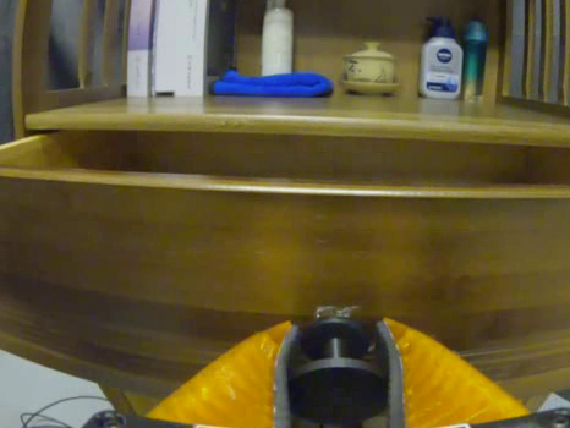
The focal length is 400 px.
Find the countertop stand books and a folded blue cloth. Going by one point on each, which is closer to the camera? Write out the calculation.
Countertop stand books: pixel (186, 16), depth ≈ 40.4 cm
Folded blue cloth: pixel (272, 84), depth ≈ 44.9 cm
Depths: 40.4 < 44.9
Answer: countertop stand books
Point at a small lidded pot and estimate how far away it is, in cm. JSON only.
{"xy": [370, 69], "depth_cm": 51.4}
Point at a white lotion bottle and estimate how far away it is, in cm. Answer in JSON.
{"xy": [442, 65], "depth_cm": 55.7}
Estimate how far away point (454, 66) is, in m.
0.558
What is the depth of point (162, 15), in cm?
40.3
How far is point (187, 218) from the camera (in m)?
0.130
